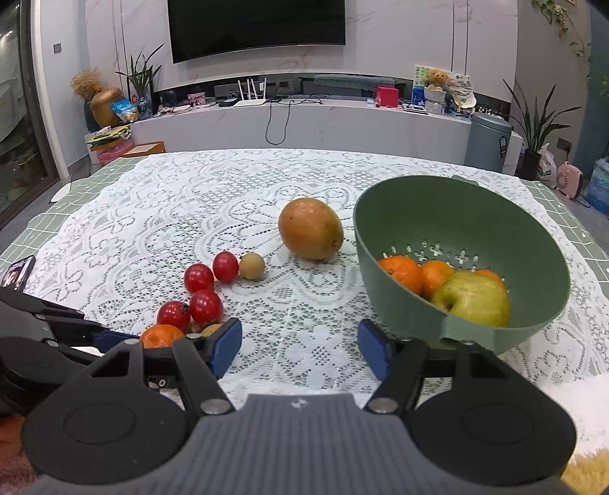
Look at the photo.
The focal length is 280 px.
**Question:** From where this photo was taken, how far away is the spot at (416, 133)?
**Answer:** It's 148.8 cm away.

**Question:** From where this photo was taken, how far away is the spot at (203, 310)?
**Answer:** It's 22.2 cm away.

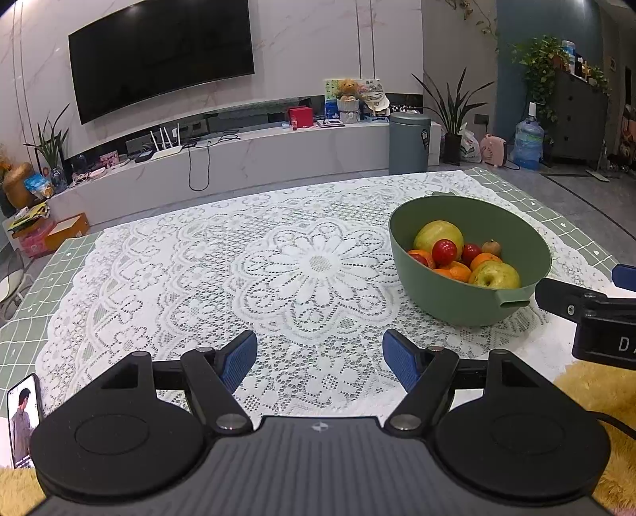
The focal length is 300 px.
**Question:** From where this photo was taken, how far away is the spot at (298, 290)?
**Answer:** It's 36.7 cm away.

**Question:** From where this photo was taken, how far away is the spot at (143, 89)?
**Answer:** It's 135.2 cm away.

